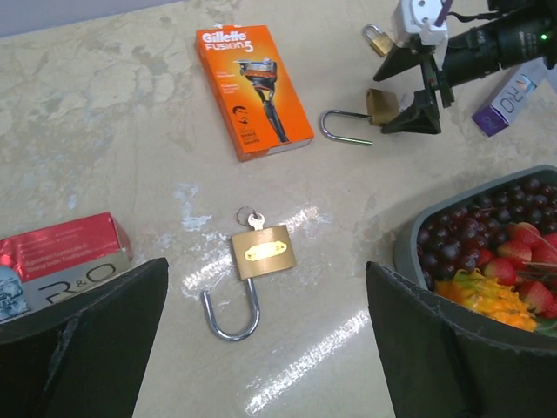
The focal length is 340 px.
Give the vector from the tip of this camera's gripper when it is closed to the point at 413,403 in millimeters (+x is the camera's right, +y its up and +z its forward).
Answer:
(45, -29, -54)

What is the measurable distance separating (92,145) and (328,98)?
1.027ft

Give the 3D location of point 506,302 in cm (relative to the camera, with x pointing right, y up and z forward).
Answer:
(23.6, -9.6, 35.5)

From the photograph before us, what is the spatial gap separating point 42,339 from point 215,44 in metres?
0.43

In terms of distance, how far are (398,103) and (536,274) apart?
296 mm

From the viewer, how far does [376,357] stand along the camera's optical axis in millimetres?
400

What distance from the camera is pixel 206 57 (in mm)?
417

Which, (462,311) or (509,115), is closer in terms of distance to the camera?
(462,311)

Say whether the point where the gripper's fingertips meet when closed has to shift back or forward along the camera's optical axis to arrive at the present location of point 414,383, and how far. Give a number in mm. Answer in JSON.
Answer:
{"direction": "back", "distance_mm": 55}

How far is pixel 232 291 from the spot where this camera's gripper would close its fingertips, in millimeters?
235

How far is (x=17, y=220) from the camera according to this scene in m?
0.33

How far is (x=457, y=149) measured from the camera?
544 millimetres

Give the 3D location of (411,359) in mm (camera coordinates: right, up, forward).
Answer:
(36, -42, 96)

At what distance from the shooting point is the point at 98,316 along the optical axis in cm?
9.2

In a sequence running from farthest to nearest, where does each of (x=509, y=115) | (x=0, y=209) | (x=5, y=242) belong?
(x=509, y=115), (x=0, y=209), (x=5, y=242)

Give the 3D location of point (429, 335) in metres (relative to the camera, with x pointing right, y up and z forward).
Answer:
(0.036, -0.031, 0.084)

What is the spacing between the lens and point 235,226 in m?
0.39

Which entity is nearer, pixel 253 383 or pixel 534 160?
pixel 253 383

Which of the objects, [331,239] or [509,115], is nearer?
[331,239]

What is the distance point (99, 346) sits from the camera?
0.303 ft

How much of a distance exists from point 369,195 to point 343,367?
22.0 cm

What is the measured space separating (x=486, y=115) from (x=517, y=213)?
0.576ft

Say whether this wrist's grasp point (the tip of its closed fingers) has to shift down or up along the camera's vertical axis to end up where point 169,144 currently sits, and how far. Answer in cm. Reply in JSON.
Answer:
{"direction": "up", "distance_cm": 10.2}

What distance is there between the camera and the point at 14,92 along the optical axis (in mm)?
358

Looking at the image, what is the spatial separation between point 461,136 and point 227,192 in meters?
0.40

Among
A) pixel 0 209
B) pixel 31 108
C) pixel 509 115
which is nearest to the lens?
pixel 0 209

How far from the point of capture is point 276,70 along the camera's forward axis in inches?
17.58
